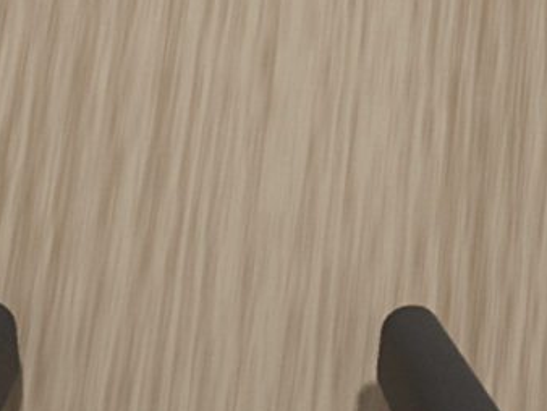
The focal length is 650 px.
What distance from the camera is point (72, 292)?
5.29 inches

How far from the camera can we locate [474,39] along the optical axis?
0.522 ft

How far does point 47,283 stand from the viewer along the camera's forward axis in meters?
0.133

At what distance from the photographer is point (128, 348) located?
0.136 m

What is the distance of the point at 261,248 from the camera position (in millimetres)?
144

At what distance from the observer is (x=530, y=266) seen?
15.6 cm

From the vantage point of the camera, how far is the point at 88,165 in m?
0.138
